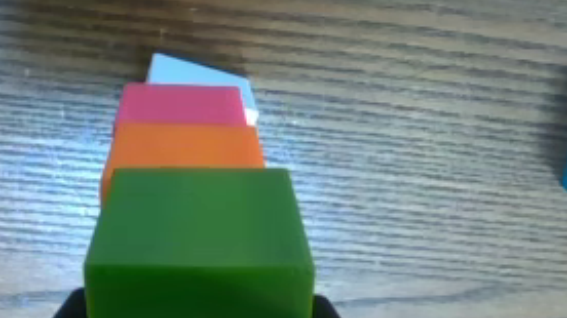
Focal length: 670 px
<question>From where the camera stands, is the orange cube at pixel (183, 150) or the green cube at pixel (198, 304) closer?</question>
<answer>the green cube</answer>
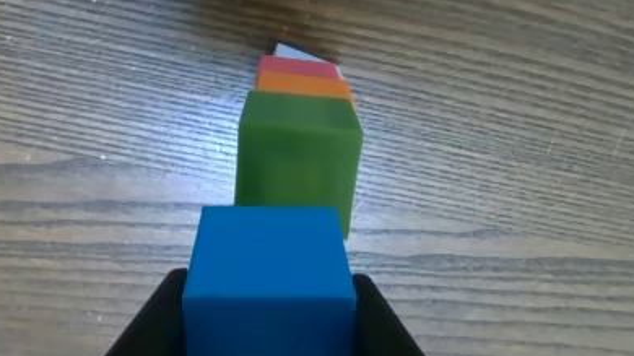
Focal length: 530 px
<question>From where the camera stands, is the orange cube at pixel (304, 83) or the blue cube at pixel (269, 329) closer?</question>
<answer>the blue cube</answer>
